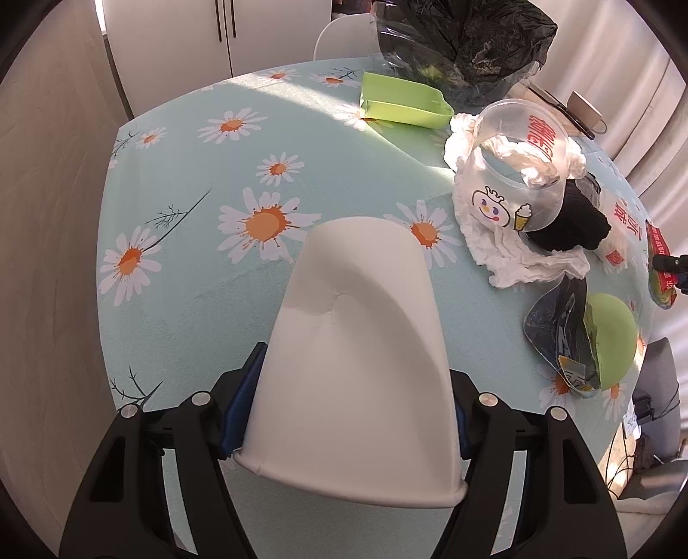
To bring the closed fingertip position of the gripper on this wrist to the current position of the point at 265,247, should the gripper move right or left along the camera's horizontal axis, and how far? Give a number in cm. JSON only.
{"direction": "left", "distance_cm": 4.7}

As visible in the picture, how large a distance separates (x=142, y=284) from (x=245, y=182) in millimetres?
103

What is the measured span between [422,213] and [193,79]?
1264 mm

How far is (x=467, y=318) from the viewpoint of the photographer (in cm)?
14.8

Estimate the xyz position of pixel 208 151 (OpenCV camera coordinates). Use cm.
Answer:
(-11.7, -11.2, 19.0)

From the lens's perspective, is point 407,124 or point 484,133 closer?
point 484,133

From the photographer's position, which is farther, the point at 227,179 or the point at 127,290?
the point at 227,179

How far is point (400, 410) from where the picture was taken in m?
0.072

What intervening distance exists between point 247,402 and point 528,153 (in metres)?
0.242

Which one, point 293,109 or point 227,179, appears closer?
point 227,179

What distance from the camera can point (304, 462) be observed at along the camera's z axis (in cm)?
6.2

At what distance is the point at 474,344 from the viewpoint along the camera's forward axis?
141mm

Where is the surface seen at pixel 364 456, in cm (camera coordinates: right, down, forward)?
(0.6, 5.0, 6.3)

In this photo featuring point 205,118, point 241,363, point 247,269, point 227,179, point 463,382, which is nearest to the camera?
point 463,382

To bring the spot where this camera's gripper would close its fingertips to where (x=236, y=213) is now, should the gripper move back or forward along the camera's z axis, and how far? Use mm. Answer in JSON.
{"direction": "forward", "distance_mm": 33}

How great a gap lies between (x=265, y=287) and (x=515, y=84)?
35.7 centimetres

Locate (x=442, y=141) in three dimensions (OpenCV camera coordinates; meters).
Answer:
(0.098, -0.136, 0.223)

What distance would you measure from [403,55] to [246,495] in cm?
40.5

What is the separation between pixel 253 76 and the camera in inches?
10.41

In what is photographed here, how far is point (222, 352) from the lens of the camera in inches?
4.98

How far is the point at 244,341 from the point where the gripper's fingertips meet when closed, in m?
0.052

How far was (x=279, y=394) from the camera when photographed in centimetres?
7.6

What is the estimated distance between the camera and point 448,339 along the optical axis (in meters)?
0.141

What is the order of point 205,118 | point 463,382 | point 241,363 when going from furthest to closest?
point 205,118 → point 241,363 → point 463,382

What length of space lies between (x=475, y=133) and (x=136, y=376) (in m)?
0.265

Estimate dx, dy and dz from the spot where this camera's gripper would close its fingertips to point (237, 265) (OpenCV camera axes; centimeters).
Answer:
(-6.2, -4.3, 1.8)

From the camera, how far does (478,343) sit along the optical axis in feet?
0.464
